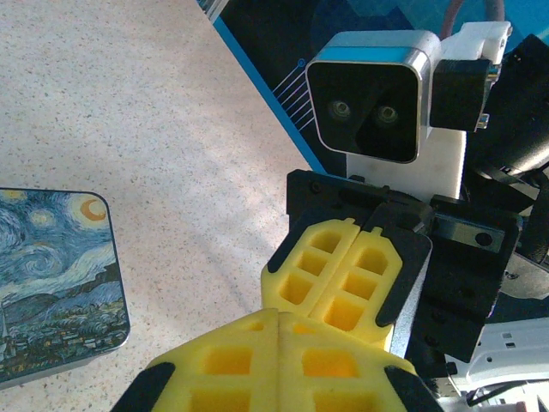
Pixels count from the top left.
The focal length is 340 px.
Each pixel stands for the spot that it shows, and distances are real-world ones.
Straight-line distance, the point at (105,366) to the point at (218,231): 20.8cm.
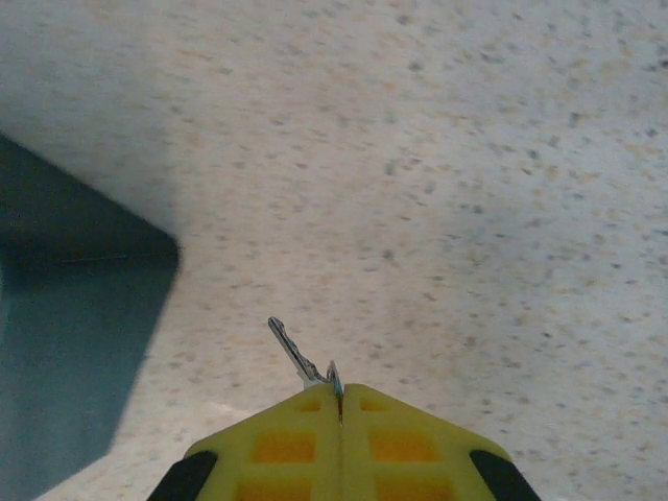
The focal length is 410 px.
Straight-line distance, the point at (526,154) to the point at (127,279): 14.3cm.
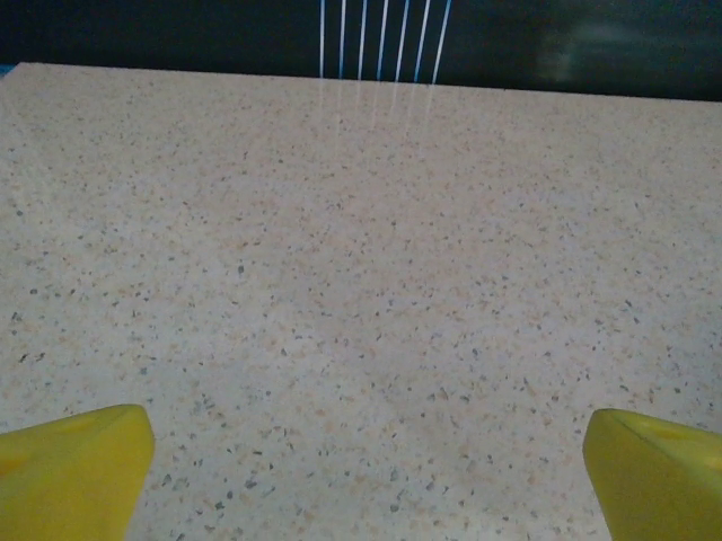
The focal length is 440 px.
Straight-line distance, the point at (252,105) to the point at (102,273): 19.8cm.
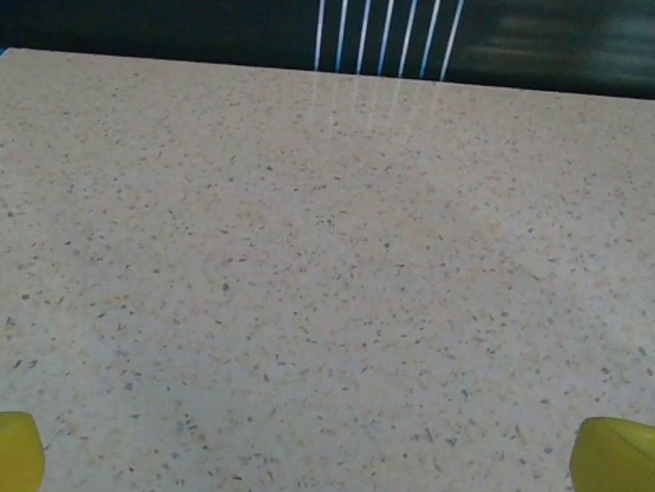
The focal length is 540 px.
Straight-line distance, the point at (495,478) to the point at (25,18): 48.7cm.
